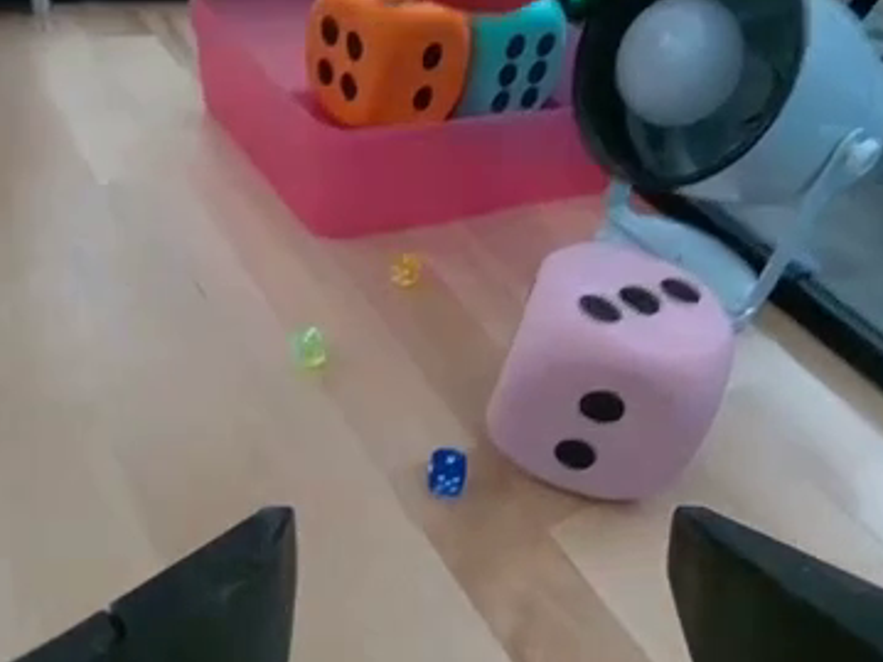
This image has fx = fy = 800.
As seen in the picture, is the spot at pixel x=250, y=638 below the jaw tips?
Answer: yes
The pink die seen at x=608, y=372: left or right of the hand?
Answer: right
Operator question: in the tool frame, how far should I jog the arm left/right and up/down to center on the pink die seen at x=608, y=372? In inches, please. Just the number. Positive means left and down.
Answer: [-2.3, 1.4]
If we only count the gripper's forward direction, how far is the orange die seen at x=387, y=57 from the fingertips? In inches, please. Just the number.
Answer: 17.0
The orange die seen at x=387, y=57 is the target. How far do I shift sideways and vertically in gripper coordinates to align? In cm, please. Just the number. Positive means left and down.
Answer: [3.1, -8.2]
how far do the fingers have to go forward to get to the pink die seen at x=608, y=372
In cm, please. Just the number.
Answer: 18.0
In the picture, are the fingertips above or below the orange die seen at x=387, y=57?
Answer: below
